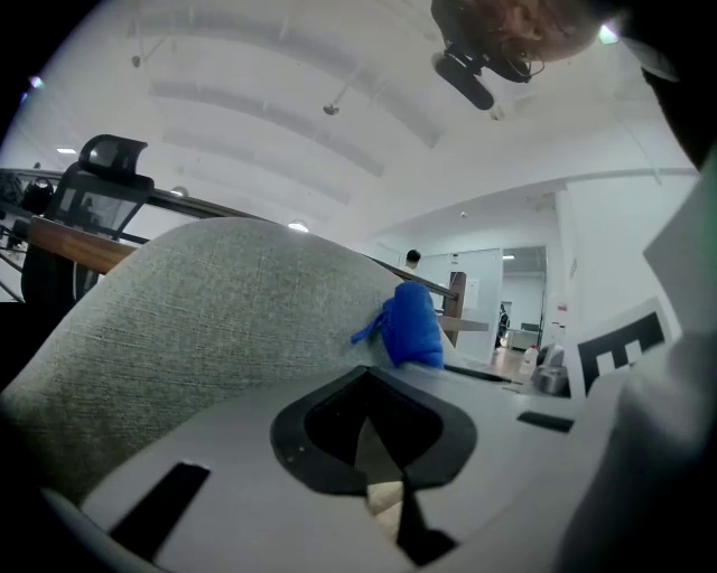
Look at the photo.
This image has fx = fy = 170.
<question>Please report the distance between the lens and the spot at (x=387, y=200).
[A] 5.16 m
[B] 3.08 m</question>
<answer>[B]</answer>
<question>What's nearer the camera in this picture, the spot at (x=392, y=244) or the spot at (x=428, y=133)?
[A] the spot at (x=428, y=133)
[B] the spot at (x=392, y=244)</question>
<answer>[A]</answer>
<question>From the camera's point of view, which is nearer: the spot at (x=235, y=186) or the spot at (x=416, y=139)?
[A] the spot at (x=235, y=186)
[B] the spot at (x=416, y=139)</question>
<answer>[B]</answer>
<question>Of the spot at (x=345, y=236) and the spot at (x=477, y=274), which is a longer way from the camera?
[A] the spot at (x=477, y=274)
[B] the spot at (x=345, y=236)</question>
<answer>[B]</answer>
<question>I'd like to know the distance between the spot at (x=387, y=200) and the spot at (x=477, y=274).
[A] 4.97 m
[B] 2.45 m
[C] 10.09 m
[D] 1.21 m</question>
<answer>[B]</answer>
